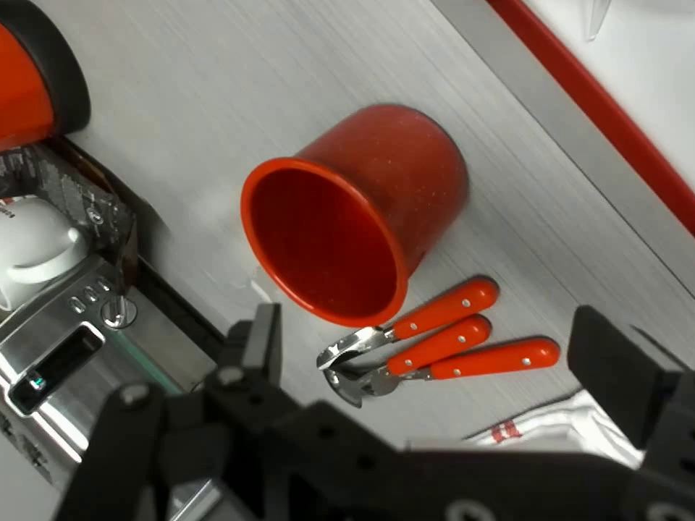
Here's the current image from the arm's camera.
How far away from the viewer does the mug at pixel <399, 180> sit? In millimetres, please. 229 mm
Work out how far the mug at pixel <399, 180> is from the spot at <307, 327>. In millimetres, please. 252 mm
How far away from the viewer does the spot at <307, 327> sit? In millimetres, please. 456 mm
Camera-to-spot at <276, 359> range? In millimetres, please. 130 mm
